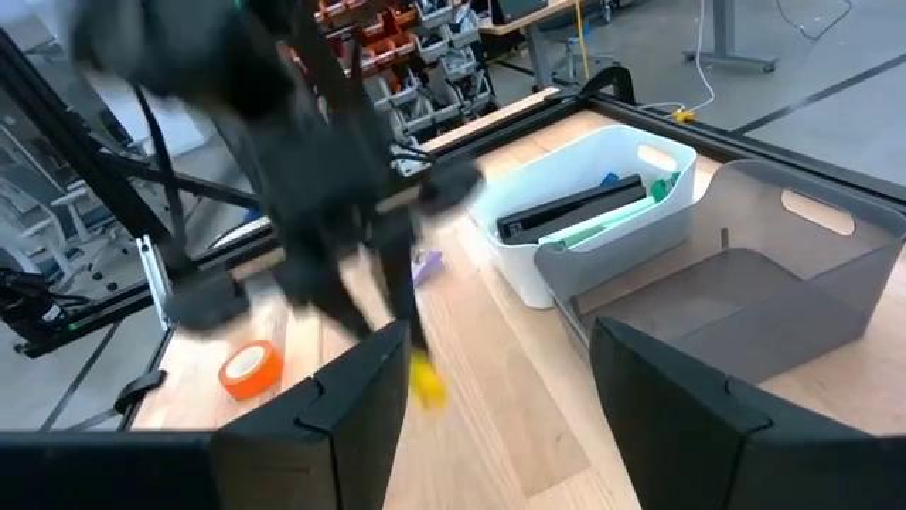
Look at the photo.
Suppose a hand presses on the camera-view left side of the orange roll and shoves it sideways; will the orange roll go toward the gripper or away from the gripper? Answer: toward the gripper
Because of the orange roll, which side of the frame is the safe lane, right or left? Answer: right
